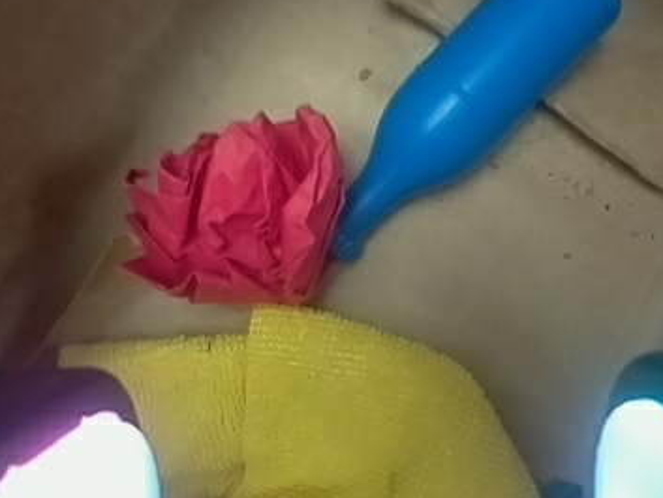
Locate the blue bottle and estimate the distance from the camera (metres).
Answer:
(483, 89), 0.171 metres

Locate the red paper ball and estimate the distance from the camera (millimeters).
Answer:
(237,209), 154 millimeters

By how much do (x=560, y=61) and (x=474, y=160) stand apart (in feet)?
0.127

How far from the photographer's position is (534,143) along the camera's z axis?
20.0 centimetres

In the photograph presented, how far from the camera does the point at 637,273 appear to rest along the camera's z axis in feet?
0.650

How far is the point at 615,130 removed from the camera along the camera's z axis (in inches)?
7.85

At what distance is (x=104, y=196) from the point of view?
0.193 meters

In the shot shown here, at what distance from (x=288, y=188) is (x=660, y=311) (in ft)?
0.422

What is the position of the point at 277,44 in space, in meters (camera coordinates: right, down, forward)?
(-0.018, -0.067, 0.199)

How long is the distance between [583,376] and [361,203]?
0.091 metres

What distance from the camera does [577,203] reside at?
20.0 centimetres

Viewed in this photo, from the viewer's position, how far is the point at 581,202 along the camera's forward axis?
200mm

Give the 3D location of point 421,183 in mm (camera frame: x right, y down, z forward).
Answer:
(26, -19, 178)

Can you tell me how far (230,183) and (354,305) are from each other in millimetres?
65

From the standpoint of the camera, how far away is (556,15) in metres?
0.169

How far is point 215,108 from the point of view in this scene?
0.654ft

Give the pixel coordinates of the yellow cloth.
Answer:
(355, 468)
